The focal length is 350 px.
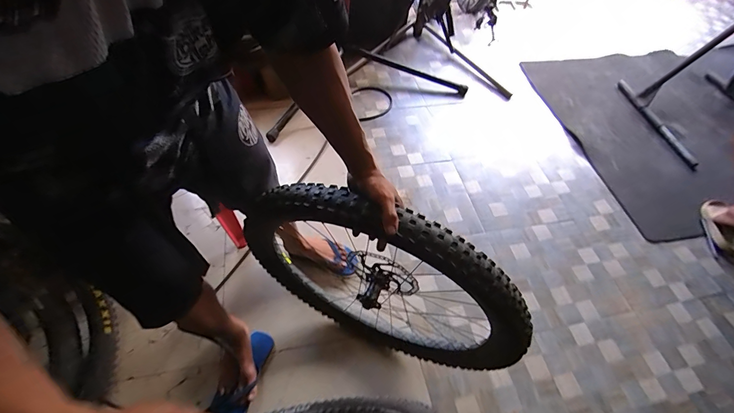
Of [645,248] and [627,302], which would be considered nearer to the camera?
[627,302]

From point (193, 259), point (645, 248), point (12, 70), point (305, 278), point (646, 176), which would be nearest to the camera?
point (12, 70)

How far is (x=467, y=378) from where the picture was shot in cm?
105.8

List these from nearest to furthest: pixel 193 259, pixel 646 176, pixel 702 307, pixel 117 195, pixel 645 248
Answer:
pixel 117 195 → pixel 193 259 → pixel 702 307 → pixel 645 248 → pixel 646 176

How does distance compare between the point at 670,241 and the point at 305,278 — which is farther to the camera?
the point at 670,241

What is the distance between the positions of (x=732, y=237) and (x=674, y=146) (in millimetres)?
503

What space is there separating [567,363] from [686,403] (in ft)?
1.118

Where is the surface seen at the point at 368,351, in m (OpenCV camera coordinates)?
(0.005, 0.447, 1.085)

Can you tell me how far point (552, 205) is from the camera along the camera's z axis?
1.449m

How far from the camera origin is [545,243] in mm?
1359

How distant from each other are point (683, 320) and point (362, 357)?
1.097 m

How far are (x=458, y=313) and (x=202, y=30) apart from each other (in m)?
0.692

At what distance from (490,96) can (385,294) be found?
140.0cm

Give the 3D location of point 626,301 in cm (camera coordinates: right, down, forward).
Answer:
(90.9, 33.2, 123.3)

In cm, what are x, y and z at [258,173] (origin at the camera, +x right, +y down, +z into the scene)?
(-22.9, -7.0, 74.4)

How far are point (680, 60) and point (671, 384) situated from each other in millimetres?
1792

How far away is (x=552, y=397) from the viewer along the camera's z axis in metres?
1.044

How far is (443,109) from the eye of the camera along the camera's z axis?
1.821 m

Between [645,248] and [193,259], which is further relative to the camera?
[645,248]

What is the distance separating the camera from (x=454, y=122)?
5.868 feet

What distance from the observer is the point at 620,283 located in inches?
49.99

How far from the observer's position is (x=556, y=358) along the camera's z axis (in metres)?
1.105

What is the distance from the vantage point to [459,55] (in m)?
2.035
